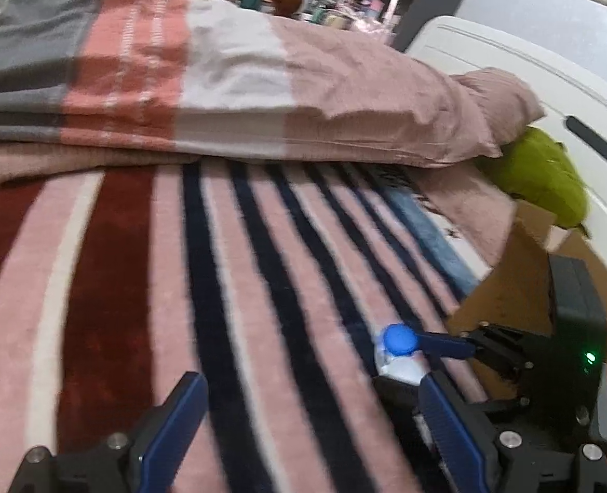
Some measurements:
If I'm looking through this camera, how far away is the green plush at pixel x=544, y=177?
The range from the camera to the green plush at pixel x=544, y=177 is 0.591 m.
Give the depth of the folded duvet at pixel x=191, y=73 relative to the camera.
Seen from the camera, the folded duvet at pixel x=191, y=73 lies at a depth of 0.376 m.
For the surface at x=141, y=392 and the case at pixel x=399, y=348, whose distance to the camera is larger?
From the camera's viewpoint, the farther of the surface at x=141, y=392 and the case at pixel x=399, y=348 is the case at pixel x=399, y=348.
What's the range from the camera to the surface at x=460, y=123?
In camera coordinates, the surface at x=460, y=123 has a depth of 0.536 m.
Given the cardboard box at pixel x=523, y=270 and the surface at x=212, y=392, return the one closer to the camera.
Comparing how far the cardboard box at pixel x=523, y=270 and the surface at x=212, y=392 are from the camera, the nearer is the surface at x=212, y=392.
